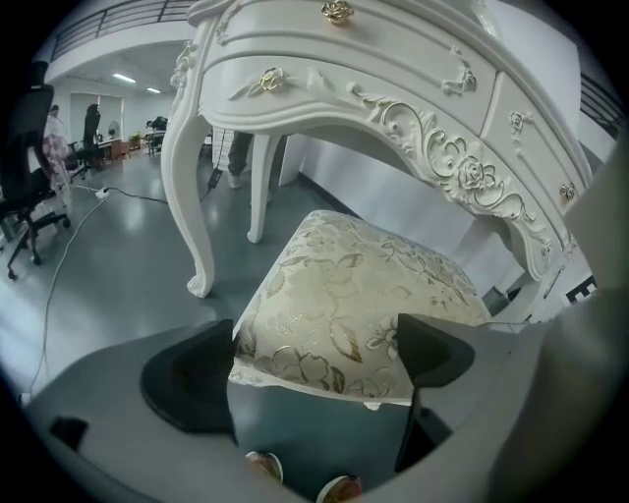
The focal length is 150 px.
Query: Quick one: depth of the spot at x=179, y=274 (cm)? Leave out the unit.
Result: 48.2
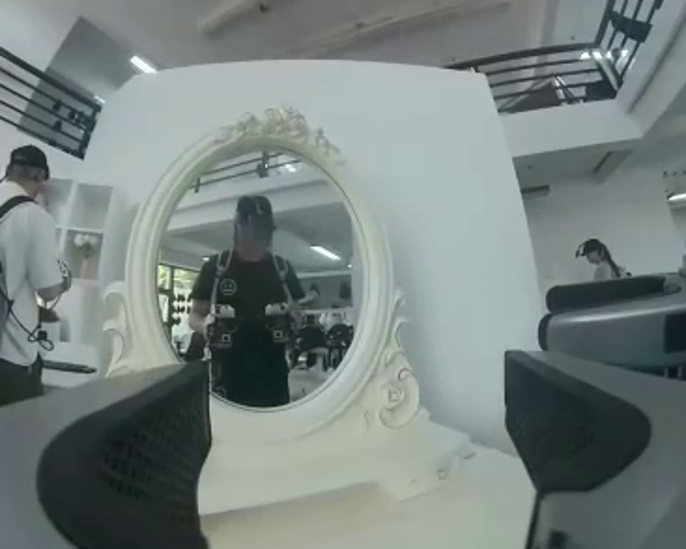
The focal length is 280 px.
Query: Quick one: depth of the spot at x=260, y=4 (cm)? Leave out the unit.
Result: 316.5
